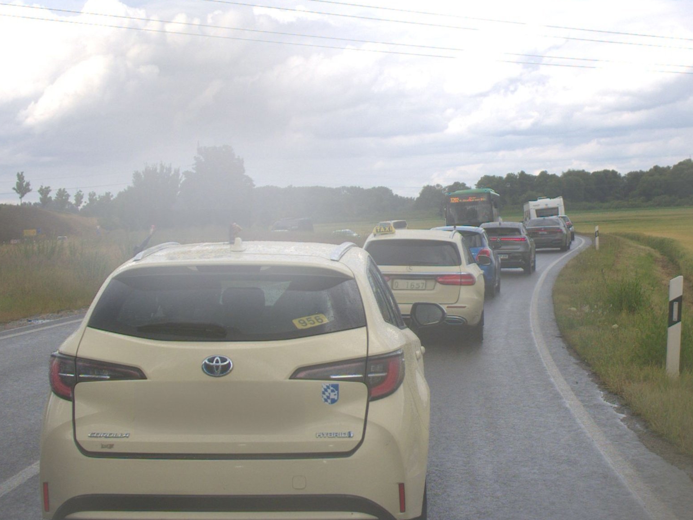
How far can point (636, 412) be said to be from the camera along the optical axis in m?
12.6

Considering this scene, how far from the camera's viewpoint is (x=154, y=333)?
635 centimetres

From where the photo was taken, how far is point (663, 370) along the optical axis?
1458 cm

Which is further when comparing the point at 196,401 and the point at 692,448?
the point at 692,448

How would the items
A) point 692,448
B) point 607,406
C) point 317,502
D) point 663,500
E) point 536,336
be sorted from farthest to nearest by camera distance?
point 536,336, point 607,406, point 692,448, point 663,500, point 317,502

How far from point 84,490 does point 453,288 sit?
42.7ft

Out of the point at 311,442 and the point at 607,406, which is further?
the point at 607,406

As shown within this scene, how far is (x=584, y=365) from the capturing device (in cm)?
1690

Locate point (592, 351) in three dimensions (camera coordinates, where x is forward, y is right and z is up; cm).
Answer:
(1815, 290, -108)

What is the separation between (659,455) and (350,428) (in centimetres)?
453

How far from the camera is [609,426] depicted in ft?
39.0

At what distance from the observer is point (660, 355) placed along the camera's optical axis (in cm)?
1535

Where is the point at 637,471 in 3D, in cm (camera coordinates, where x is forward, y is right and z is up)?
(976, 185, -133)

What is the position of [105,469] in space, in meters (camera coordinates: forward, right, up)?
(6.22, -0.97, -0.84)

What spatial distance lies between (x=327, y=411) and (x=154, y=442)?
0.71 metres

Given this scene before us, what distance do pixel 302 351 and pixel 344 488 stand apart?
0.58m

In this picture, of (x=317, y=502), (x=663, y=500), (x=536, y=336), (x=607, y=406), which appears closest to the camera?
(x=317, y=502)

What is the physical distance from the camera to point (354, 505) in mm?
6134

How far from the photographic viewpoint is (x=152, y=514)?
6.33 m

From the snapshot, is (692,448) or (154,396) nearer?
(154,396)

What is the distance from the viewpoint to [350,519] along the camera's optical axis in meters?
6.18

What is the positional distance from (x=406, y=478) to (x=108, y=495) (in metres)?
1.20

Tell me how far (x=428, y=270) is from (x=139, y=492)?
42.4 feet
